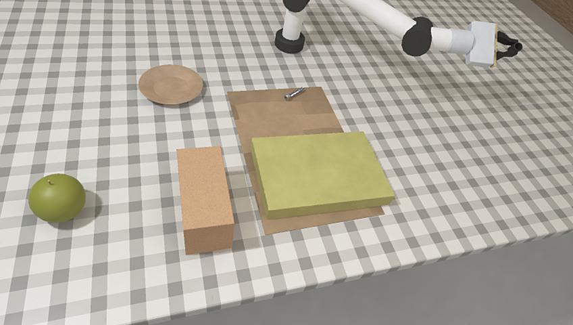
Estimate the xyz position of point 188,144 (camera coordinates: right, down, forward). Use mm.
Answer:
(-208, -38, 787)

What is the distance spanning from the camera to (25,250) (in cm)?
59.4

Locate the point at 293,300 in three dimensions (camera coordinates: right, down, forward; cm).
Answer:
(2.6, 50.5, 136.2)

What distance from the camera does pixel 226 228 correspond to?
59.5 cm

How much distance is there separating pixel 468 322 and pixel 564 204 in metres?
0.763

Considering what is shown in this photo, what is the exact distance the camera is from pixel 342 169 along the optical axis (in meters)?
0.765

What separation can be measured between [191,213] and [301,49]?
0.659m

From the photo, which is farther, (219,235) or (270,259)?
(270,259)

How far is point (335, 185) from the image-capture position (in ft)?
2.413

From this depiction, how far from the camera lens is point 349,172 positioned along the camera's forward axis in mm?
763

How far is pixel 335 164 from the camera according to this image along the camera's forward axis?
771 mm

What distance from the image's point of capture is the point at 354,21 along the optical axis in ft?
4.075

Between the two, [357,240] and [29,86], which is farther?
[29,86]

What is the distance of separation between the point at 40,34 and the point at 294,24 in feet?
2.116

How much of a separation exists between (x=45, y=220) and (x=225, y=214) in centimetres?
28.8

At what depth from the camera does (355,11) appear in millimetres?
1285

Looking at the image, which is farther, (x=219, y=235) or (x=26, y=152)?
(x=26, y=152)
